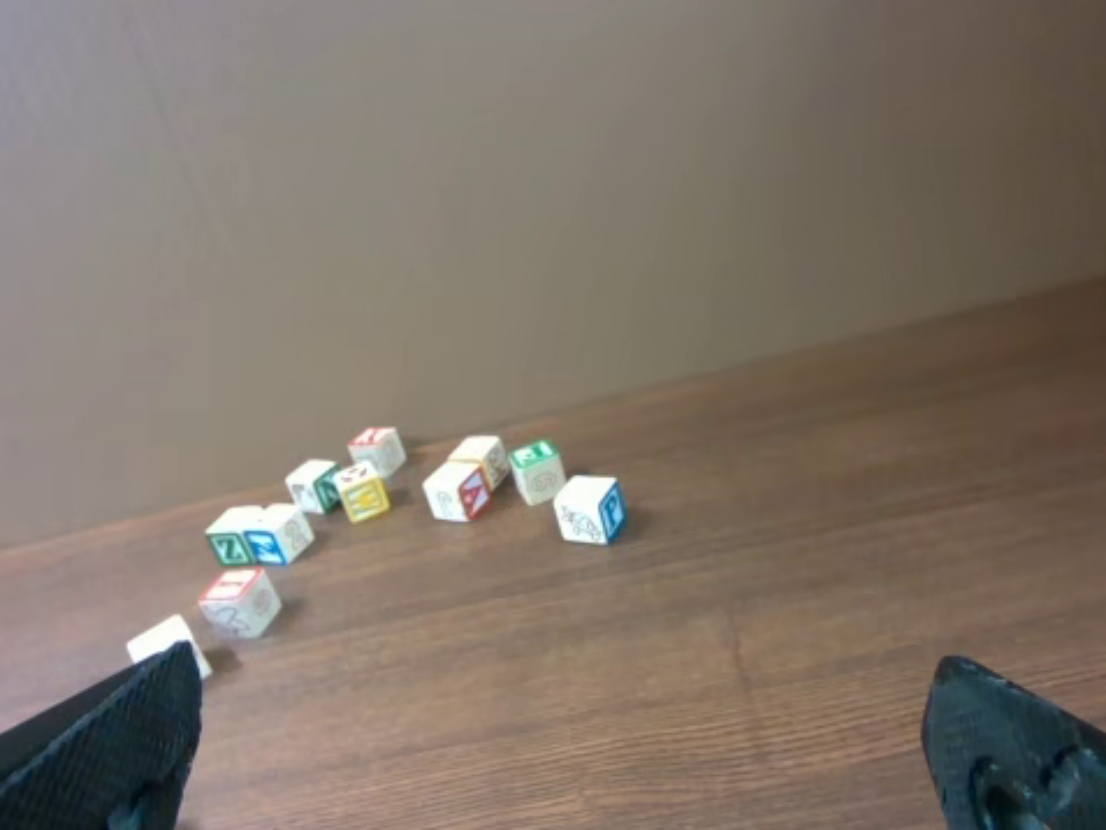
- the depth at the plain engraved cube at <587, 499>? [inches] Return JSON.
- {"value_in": 17.6}
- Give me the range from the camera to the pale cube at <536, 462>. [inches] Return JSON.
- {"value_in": 19.9}
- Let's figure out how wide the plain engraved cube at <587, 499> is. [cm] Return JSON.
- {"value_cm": 4.2}
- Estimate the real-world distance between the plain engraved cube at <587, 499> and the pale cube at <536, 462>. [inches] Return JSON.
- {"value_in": 2.7}
